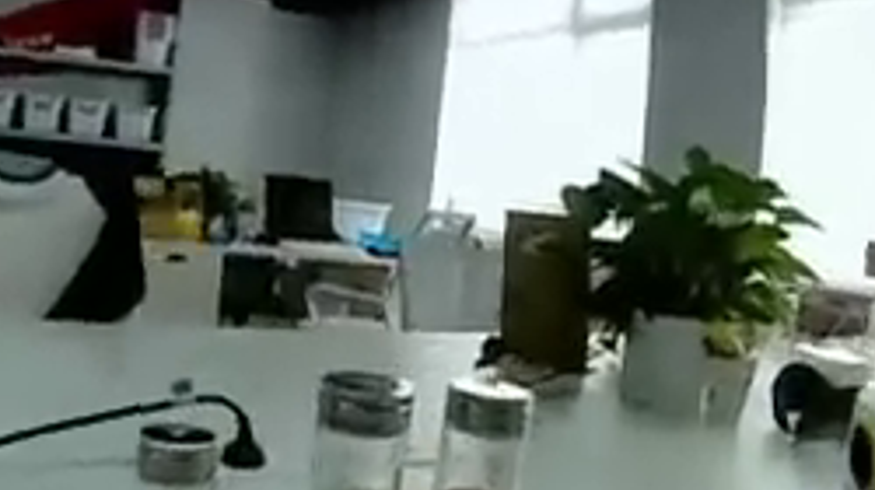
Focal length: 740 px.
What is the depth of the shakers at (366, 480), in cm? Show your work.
Actual span ≈ 4.8 cm
Edge pixels: (313, 475), (397, 483)
Apparent span = √((397 - 313)² + (483 - 475)²) = 84 px
Depth = focal length × actual span / apparent span = 740 × 4.8 / 84 = 42.3 cm
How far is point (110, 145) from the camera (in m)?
4.88
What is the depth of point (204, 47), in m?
5.23
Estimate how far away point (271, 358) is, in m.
1.02
